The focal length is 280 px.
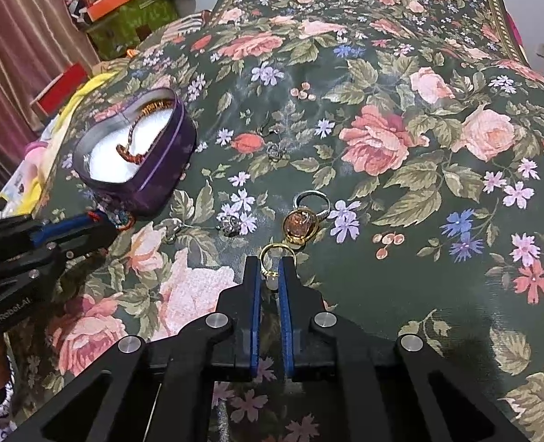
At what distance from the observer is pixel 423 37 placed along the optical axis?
366 mm

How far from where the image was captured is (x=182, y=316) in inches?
5.15

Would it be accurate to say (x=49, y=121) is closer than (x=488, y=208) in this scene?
No

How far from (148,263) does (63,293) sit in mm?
70

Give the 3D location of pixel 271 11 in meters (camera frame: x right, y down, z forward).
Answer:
(0.003, -0.433, 0.462)

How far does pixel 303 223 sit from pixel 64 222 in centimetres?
15.4

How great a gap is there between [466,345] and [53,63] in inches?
79.61

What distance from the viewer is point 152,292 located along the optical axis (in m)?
0.140

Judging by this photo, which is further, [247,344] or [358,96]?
[358,96]

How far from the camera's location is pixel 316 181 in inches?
6.44

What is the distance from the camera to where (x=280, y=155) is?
17.9cm

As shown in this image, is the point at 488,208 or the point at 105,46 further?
the point at 105,46

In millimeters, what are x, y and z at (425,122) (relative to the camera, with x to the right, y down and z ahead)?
(97, -59, 148)

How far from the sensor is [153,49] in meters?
0.313

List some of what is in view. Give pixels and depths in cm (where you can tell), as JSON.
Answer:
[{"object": "plain silver ring", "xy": [312, 200]}, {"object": "bed cover", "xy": [431, 193], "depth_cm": 11.6}, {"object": "amber-stone ring", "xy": [299, 225]}, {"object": "gold ring", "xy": [276, 254]}]

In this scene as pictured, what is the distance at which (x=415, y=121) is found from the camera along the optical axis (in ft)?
0.501

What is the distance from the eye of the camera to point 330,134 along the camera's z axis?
173 mm

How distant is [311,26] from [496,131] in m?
0.214
